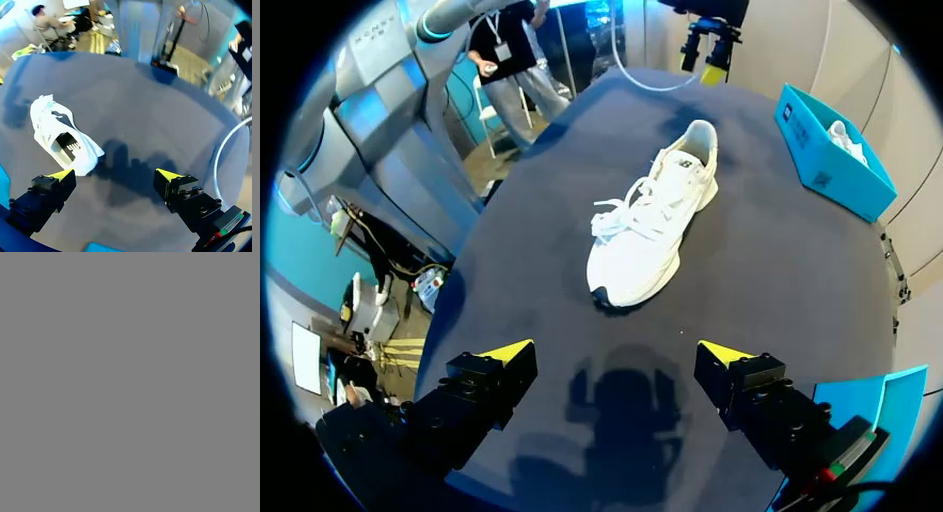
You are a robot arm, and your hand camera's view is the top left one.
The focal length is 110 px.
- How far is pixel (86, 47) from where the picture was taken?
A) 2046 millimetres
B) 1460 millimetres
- B
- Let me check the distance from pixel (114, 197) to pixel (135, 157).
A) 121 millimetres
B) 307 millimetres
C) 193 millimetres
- A
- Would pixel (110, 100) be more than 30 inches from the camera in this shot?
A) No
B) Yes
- A
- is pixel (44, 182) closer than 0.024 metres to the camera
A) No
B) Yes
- A
